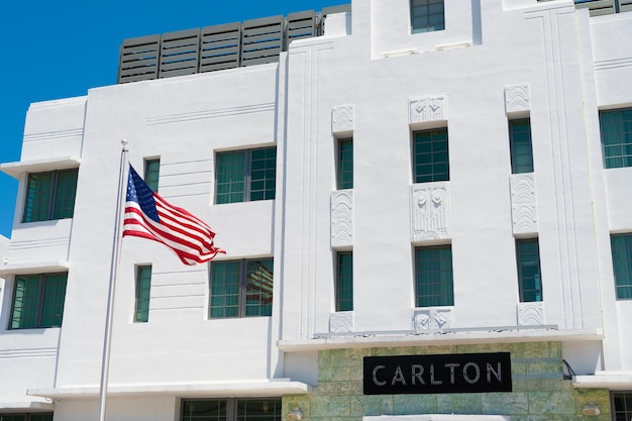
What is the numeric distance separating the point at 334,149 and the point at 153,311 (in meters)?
6.22

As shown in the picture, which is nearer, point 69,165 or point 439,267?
point 439,267

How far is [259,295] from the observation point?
2233 centimetres

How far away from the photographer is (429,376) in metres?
19.8

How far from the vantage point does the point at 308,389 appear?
20391mm

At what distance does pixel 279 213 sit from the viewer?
73.8 feet

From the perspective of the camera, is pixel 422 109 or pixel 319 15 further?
pixel 319 15

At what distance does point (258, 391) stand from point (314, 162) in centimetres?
587

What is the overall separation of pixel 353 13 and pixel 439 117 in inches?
158

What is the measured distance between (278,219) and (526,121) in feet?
21.5

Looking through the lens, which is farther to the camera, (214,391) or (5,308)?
(5,308)

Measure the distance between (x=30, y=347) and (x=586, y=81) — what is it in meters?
15.9

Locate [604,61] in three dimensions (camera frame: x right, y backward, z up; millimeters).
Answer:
(6865, -21156, 3559)

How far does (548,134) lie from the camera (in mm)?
20672

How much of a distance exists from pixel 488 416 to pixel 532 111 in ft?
23.5

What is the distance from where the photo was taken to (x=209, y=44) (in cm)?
2880

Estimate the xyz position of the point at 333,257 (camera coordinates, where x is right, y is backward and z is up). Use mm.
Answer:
(429, -21562, -1152)

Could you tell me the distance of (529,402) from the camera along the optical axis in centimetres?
1900

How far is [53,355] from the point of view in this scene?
77.4 feet

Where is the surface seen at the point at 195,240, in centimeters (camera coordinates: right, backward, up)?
(-270, -1988, -68)

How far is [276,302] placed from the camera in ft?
71.6
